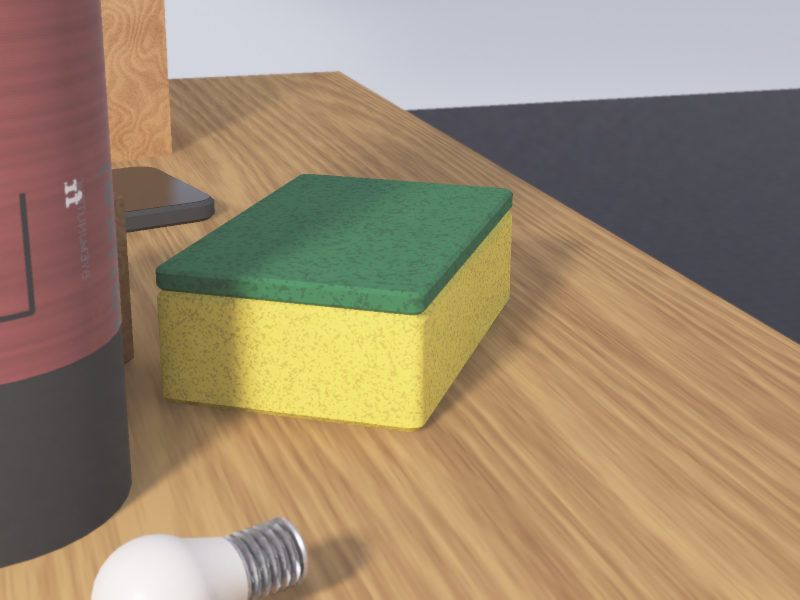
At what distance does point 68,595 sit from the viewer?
0.268 m

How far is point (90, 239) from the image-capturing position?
0.910ft

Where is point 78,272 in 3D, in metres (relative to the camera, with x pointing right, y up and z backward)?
(-0.065, 0.006, -0.275)

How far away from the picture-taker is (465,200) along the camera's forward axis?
414 millimetres

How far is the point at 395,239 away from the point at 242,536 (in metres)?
0.136

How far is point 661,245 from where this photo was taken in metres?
3.482

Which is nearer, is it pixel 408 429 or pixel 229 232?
pixel 408 429

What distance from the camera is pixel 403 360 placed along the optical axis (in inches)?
13.16

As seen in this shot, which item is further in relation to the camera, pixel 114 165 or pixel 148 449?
pixel 114 165

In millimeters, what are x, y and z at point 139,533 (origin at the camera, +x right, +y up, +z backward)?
(-56, -50, -292)

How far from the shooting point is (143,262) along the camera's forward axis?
47.9 cm

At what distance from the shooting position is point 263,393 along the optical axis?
1.143 feet

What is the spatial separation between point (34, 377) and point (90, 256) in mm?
27

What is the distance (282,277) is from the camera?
0.340m

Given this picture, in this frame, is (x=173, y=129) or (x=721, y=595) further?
(x=173, y=129)

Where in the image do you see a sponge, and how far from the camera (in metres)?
(336, 300), 0.334 metres

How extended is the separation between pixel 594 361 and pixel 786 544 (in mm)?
110

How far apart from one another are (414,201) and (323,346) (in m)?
0.087
